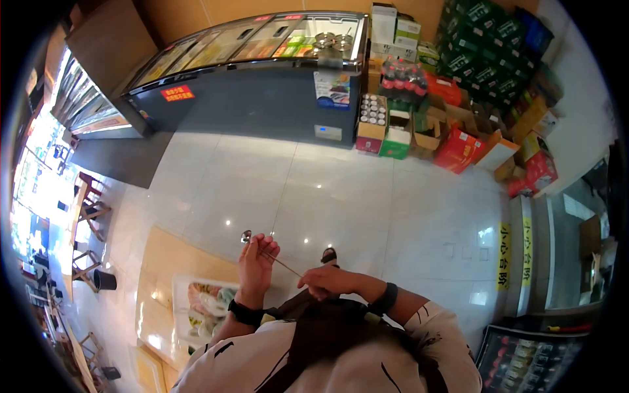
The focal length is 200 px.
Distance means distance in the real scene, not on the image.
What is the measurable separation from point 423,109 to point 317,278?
1456 mm

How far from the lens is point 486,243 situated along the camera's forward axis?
1.318m

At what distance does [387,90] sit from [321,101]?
627 millimetres

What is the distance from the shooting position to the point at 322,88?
1.057 metres

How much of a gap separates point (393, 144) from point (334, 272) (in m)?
1.271

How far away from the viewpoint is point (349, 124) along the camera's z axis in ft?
4.387

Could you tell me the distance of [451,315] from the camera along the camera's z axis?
0.272 meters

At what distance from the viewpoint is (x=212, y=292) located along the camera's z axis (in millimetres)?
667

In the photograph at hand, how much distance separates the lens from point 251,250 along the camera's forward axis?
0.391 meters

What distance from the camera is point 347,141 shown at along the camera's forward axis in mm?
1565

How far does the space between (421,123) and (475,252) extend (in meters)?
1.195

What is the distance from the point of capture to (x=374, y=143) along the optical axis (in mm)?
1510

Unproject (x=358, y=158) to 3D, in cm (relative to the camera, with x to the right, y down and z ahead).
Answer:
(36.5, -27.3, 169.3)

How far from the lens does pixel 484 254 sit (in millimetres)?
1297

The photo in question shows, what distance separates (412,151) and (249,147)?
1351 millimetres

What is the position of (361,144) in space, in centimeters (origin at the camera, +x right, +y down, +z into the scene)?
(36.3, -37.0, 157.3)

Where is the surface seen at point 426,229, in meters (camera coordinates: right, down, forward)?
(0.826, 0.294, 1.329)

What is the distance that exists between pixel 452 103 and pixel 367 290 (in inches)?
69.13
